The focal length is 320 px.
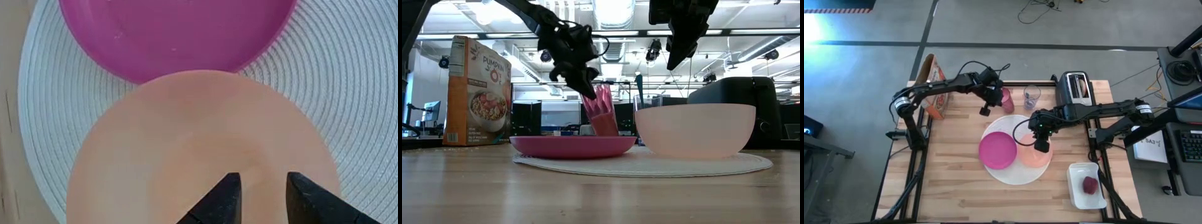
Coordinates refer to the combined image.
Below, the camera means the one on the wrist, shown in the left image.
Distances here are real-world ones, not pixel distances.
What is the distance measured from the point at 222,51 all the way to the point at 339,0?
10.9 cm

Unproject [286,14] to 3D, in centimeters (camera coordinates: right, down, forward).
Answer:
(6.9, -7.6, 24.7)

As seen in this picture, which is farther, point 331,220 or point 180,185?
point 180,185

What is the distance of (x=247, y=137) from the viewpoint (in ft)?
0.760

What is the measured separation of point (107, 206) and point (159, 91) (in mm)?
87

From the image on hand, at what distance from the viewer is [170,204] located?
25.6 centimetres

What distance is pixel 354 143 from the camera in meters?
0.245

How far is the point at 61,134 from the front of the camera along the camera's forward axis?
0.295 metres

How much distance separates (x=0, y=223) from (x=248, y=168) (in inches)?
8.93

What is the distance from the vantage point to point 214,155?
247 millimetres

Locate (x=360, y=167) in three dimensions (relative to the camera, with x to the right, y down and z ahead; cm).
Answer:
(13.2, 4.4, 24.1)

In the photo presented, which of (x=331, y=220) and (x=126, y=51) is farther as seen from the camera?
(x=126, y=51)

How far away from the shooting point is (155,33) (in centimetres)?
28.5

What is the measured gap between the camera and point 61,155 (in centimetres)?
29.3

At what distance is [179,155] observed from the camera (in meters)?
0.252

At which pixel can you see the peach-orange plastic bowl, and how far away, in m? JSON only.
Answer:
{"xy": [203, 172], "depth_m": 0.249}

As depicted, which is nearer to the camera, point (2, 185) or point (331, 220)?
point (331, 220)

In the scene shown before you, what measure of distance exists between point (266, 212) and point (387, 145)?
11.4 cm
